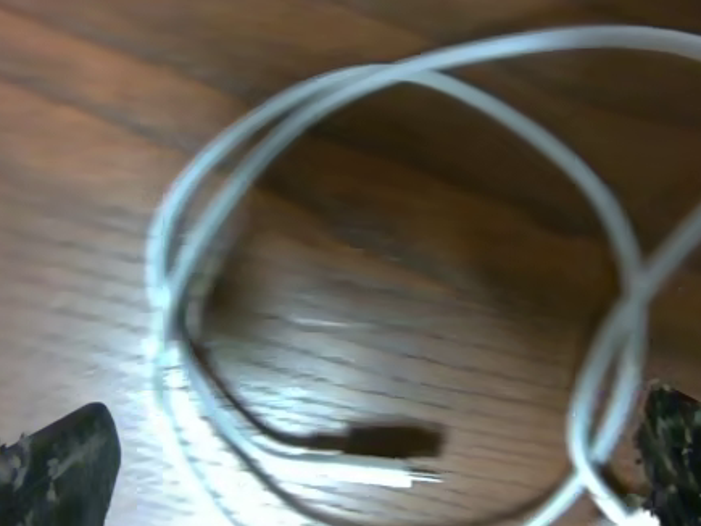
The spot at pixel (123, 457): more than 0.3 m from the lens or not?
no

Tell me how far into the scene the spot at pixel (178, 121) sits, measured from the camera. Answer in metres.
Its depth is about 0.111 m.

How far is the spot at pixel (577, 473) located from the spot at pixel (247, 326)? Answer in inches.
approx 3.4 in

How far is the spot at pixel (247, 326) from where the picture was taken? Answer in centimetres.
11.9 cm.

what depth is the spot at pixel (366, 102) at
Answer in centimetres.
Its depth is about 10.8 cm.

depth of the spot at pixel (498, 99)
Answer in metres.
Around 0.107 m.

